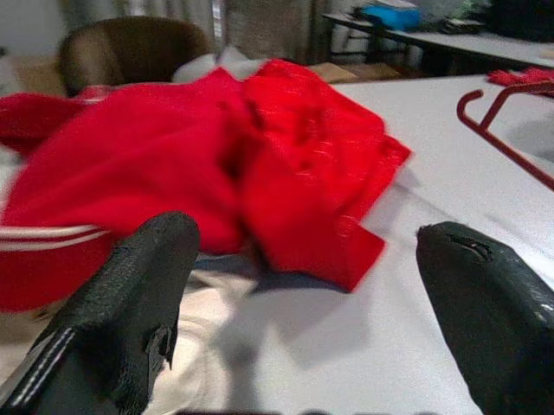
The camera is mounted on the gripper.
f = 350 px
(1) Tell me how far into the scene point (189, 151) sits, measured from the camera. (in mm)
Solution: Roughly 190 millimetres.
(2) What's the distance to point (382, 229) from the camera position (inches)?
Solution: Roughly 11.9 inches.
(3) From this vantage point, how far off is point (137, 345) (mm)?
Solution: Roughly 66 millimetres.
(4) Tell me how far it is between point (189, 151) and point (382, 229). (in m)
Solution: Roughly 0.184 metres.
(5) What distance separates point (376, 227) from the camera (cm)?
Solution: Roughly 30.5 centimetres.
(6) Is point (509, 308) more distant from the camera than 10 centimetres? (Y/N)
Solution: N.
